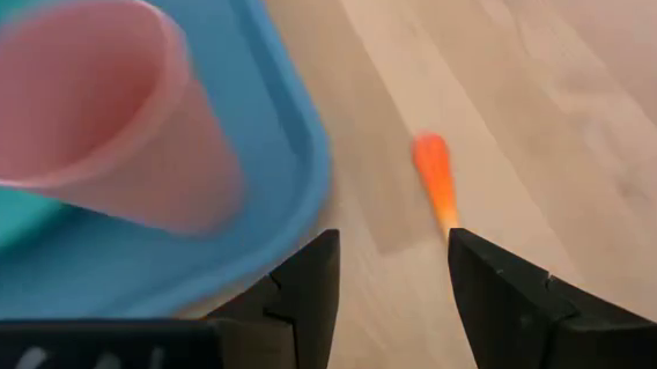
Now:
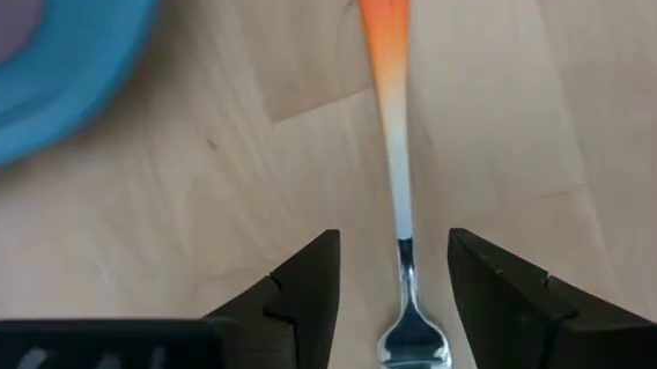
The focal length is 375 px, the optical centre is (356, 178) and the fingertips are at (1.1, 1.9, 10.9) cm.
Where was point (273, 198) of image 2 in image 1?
[385, 307]
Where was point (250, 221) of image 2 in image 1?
[369, 325]
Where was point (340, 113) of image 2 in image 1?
[423, 253]
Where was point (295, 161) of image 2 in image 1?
[398, 282]
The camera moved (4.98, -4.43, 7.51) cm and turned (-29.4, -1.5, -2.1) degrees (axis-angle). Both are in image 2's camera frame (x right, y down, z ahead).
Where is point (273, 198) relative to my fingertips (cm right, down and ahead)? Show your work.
Same point in image 1: (385, 307)
Lens distortion: small
Corrected for the turn = (385, 307) rotated by (29.4, 1.5, 2.1) degrees = (393, 110)
Shift in x = 393 - 273 = 120 px
Pixels from centre = 393 - 356 = 37 px
Depth = (focal length · move right - pixels from centre · move ahead) / shift = (375 · 4.98 - 37 · 7.51) / 120 = (1867.5 - 277.87) / 120 = 1589.63 / 120 = 13.2 cm
Right of the camera = (x - centre x) · depth / focal length = (273 - 356) · 13.2 / 375 = -2.9 cm
Down from the camera = (y - centre y) · depth / focal length = (198 - 178) · 13.2 / 375 = 0.7 cm
Offset = (right, down, depth) - fingertips = (-2.9, 0.7, 13.2) - (1.1, 1.9, 10.9) = (-4.0, -1.2, 2.3) cm
Between the fingers? no
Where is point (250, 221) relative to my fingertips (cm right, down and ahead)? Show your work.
Same point in image 1: (369, 325)
Lens distortion: small
Corrected for the turn = (369, 325) rotated by (29.4, 1.5, 2.1) degrees = (376, 126)
Shift in x = 376 - 250 = 126 px
Pixels from centre = 376 - 356 = 20 px
Depth = (focal length · move right - pixels from centre · move ahead) / shift = (375 · 4.98 - 20 · 7.51) / 126 = (1867.5 - 150.2) / 126 = 1717.3 / 126 = 13.6 cm
Right of the camera = (x - centre x) · depth / focal length = (250 - 356) · 13.6 / 375 = -3.8 cm
Down from the camera = (y - centre y) · depth / focal length = (221 - 178) · 13.6 / 375 = 1.6 cm
Offset = (right, down, depth) - fingertips = (-3.8, 1.6, 13.6) - (1.1, 1.9, 10.9) = (-4.9, -0.3, 2.7) cm
Between the fingers? no
